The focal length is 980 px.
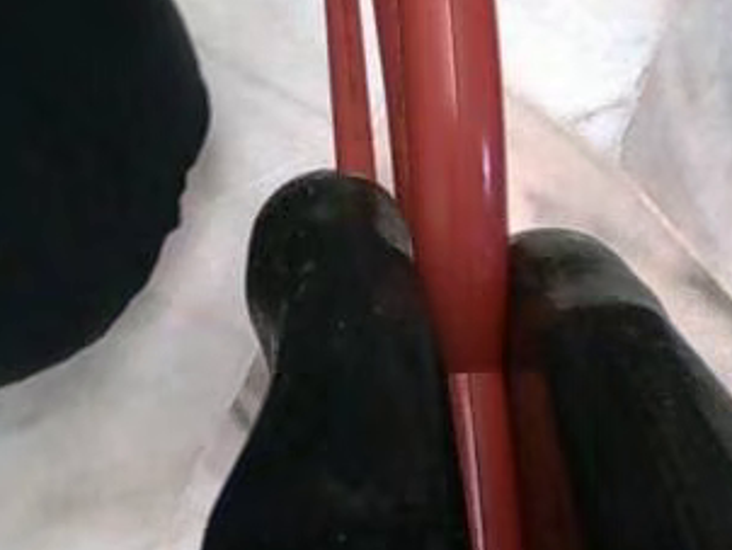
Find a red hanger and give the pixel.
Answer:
[454, 117]

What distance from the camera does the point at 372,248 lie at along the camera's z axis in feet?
0.271

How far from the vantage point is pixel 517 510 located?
2.99 inches

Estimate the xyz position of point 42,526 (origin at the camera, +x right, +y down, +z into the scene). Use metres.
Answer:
(-0.223, 0.173, 0.654)

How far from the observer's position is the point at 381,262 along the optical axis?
8.1 cm

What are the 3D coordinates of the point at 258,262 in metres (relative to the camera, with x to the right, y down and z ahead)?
(-0.010, -0.001, 0.089)

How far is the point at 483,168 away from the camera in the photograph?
88 millimetres

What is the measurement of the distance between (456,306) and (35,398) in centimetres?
65.0

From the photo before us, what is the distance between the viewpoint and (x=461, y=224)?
0.086m

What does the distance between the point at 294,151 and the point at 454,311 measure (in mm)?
652

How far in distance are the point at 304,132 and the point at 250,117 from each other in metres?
0.043

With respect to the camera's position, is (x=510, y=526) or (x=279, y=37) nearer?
(x=510, y=526)

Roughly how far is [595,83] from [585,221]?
0.353 ft

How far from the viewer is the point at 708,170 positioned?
70.1cm

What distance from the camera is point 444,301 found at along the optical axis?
0.085 metres

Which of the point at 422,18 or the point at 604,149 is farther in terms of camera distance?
the point at 604,149

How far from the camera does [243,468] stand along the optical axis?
0.208ft
